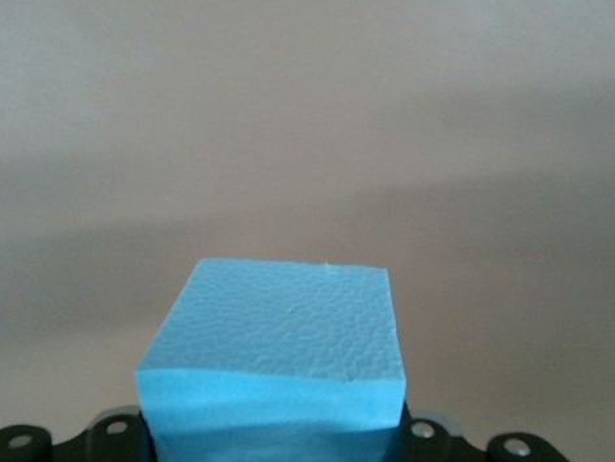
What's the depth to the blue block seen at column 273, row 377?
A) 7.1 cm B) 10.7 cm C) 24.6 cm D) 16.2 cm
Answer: B
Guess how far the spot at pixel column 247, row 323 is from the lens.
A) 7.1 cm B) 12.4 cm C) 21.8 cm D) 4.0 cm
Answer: B
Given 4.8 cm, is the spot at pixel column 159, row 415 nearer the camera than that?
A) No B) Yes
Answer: A
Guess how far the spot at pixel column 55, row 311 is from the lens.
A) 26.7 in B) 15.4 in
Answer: B
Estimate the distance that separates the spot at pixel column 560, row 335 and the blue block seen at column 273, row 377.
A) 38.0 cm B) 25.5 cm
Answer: A
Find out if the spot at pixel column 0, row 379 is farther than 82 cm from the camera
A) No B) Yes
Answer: A
